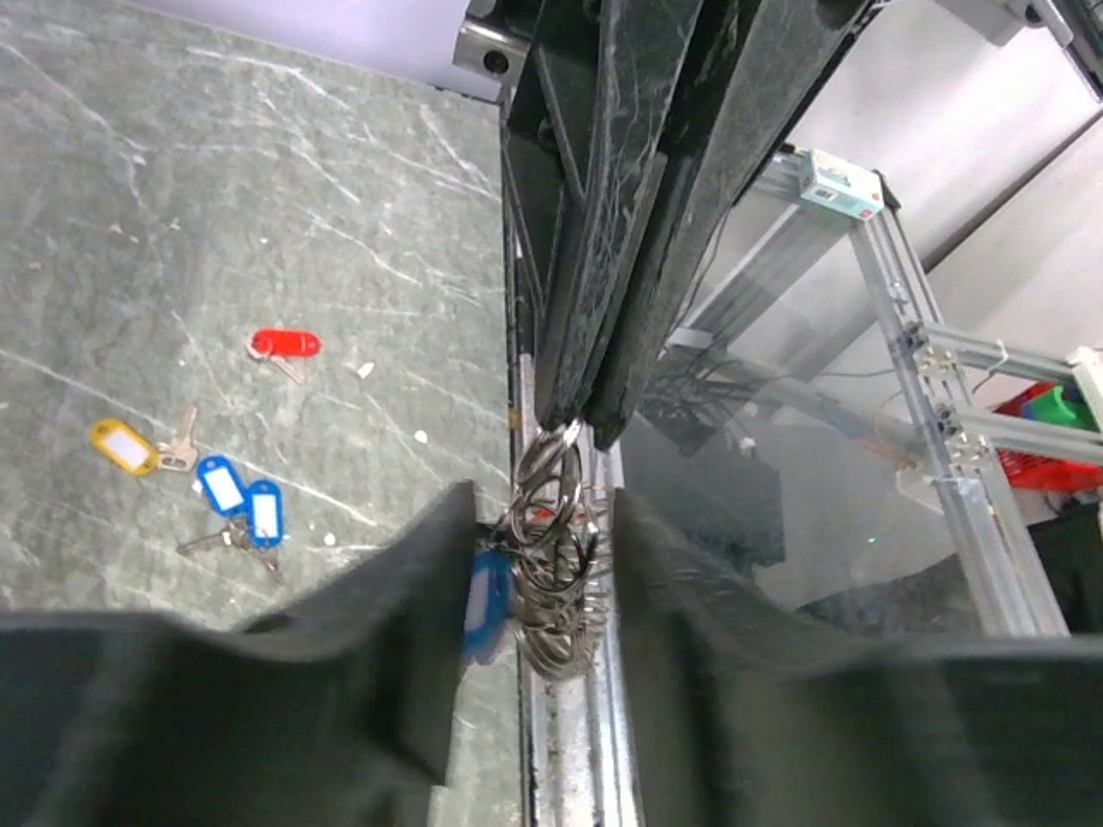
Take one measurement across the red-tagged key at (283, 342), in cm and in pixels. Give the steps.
True size ≈ 5.0 cm
Endpoints: (252, 342), (319, 342)
Size in the image = 319 - 252 = 67 px
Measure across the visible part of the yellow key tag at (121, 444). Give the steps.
True size ≈ 5.1 cm
Endpoints: (95, 424), (153, 469)
Size in the image = sqrt((153 - 95)^2 + (469 - 424)^2) = 73 px
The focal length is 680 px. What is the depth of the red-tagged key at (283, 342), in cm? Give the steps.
Depth = focal length * true size / size in the image = 680 * 5.0 / 67 = 50.7 cm
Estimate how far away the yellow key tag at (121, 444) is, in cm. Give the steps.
Depth = focal length * true size / size in the image = 680 * 5.1 / 73 = 47.5 cm
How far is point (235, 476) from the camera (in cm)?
46.4
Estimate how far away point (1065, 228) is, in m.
1.182
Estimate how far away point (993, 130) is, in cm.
103.8
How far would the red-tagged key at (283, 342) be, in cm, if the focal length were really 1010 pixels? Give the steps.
Depth = focal length * true size / size in the image = 1010 * 5.0 / 67 = 75.4 cm
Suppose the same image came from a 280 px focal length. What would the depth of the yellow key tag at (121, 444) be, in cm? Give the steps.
Depth = focal length * true size / size in the image = 280 * 5.1 / 73 = 19.6 cm
